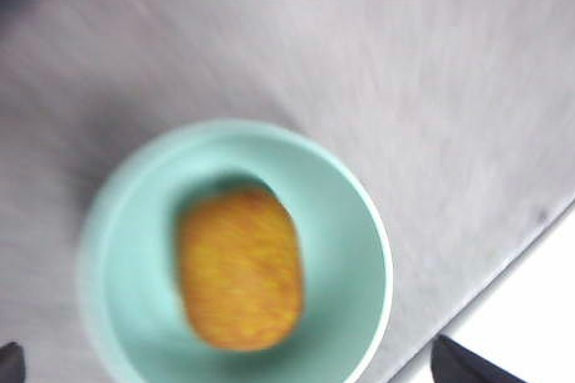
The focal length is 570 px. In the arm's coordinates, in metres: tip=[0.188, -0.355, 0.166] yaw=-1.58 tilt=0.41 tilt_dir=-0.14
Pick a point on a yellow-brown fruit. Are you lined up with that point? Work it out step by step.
Yellow-brown fruit: pixel (240, 268)
Spot straight below the gripper: (218, 304)
Error right in the picture ≈ 0.009 m
Error up in the picture ≈ 0.015 m
Picture right, in the arm's axes = (cos(yaw), sin(yaw)) = (cos(-1.58), sin(-1.58)) = (-0.009, -1.000)
Picture up, in the arm's axes = (-sin(yaw), cos(yaw)) = (1.000, -0.009)
Move = error right × picture right + error up × picture up = 0.009 × (-0.009, -1.000) + 0.015 × (1.000, -0.009) = (0.015, -0.009) m
Target = tip + move = (0.188, -0.355) + (0.015, -0.009) = (0.203, -0.364) m
Distance to move = √(0.015² + (-0.009)²) = 0.017 m
Lined up (within 0.02 m)? 0.017 < 0.02, so yes
